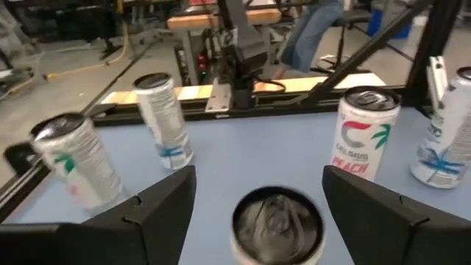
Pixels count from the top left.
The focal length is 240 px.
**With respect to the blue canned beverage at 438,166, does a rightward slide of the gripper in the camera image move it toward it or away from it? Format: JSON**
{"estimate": "toward it"}

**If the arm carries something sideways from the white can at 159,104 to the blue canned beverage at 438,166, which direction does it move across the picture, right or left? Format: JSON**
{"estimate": "right"}

